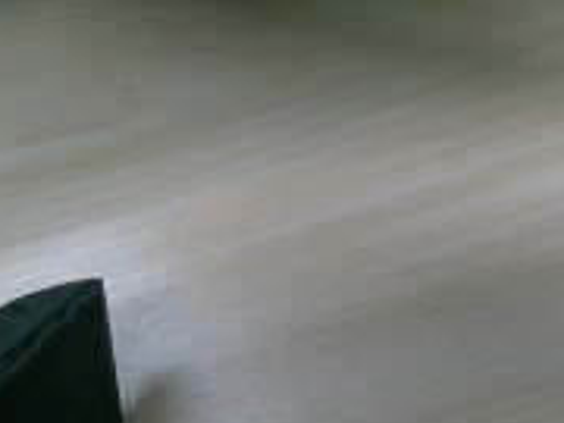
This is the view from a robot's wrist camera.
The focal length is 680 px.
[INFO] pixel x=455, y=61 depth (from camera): 12.8 centimetres
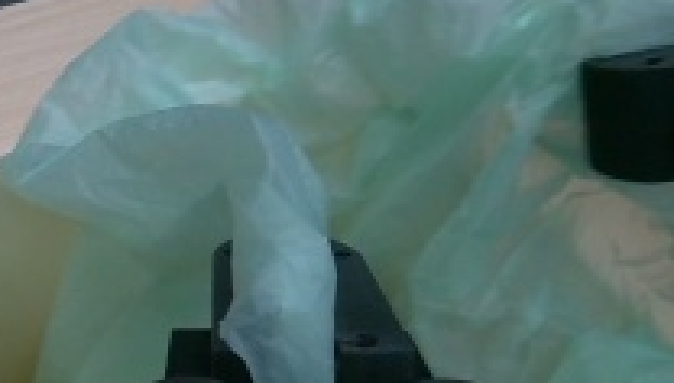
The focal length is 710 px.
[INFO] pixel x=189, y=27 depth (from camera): 18.2 centimetres
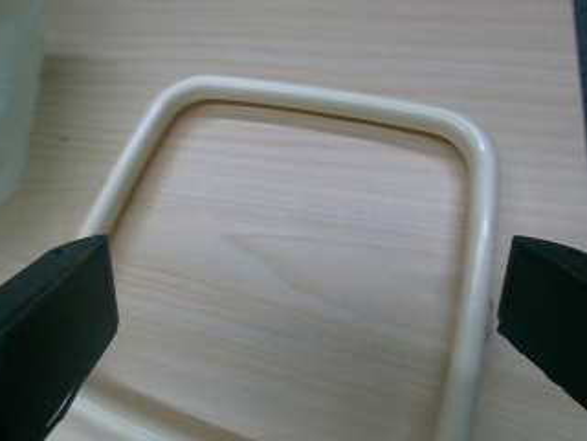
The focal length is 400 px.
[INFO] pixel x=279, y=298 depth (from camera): 16.1 centimetres
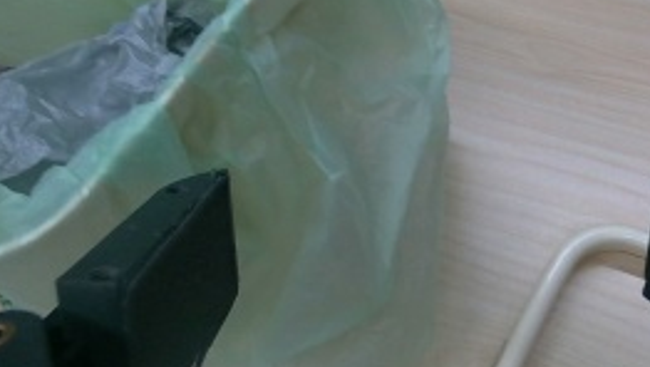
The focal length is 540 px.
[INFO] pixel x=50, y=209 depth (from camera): 12.6 centimetres
